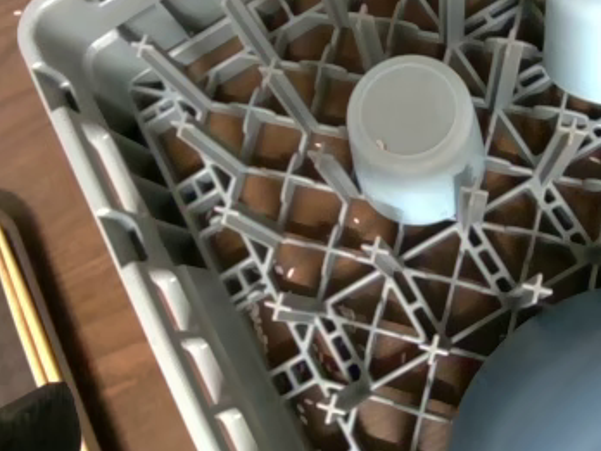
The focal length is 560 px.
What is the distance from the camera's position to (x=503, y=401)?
231 millimetres

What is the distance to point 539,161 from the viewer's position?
315 millimetres

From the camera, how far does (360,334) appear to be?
1.082 feet

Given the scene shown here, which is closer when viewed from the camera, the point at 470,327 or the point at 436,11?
the point at 470,327

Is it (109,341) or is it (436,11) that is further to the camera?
(109,341)

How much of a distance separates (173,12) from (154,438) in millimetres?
269

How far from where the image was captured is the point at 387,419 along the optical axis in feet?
1.054

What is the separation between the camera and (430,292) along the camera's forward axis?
0.323m

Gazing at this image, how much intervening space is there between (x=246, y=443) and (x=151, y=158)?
0.196 m

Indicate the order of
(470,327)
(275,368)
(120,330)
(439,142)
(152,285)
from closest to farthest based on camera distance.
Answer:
(439,142) < (152,285) < (470,327) < (275,368) < (120,330)

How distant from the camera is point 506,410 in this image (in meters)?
0.227

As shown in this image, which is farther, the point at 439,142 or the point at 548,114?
the point at 548,114

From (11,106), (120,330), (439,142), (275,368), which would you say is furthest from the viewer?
(11,106)

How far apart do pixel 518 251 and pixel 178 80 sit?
0.224 metres

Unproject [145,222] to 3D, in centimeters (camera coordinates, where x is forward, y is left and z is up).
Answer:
(31.8, 8.3, 0.2)

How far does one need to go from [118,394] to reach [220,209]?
5.45 inches

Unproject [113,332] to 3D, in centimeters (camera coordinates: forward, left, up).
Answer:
(38.4, 12.1, -7.0)

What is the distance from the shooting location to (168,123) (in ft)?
1.273

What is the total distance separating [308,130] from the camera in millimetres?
350

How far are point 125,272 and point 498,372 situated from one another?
0.180 meters

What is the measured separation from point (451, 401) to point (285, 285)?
0.397 ft

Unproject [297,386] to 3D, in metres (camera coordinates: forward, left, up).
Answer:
(0.334, 0.001, -0.095)

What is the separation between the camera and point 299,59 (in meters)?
0.377
